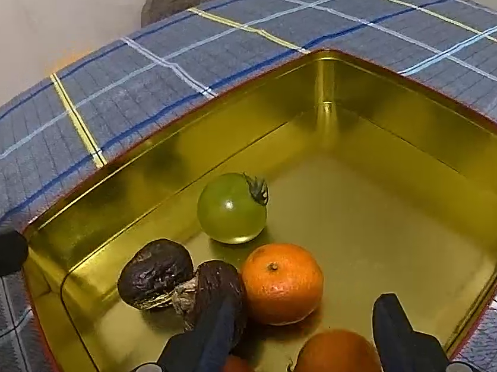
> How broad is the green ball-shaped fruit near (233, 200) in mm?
35mm.
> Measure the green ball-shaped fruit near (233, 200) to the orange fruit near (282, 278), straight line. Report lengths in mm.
49mm.
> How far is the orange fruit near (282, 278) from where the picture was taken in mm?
150mm.
